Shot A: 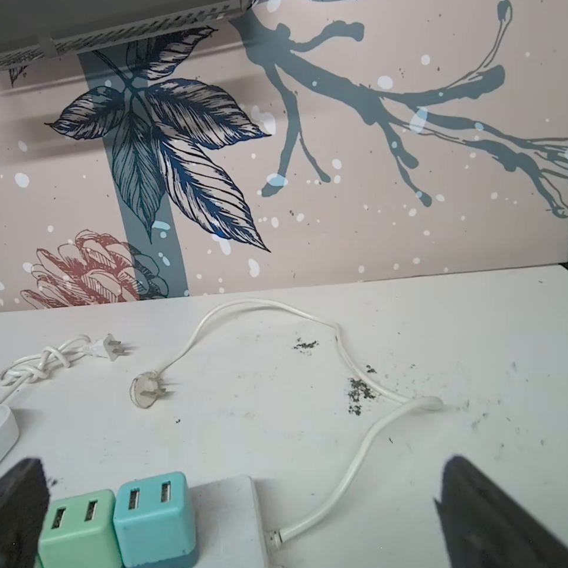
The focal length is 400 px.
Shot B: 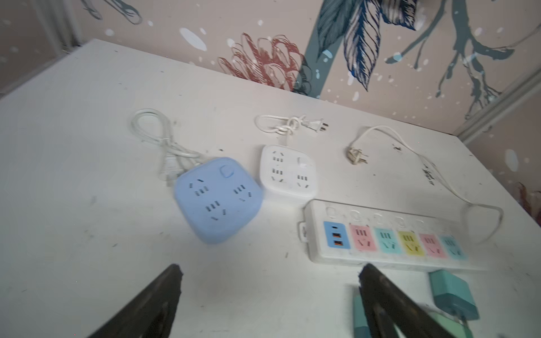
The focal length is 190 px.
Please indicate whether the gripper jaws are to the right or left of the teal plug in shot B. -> left
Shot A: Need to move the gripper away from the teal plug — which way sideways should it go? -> right
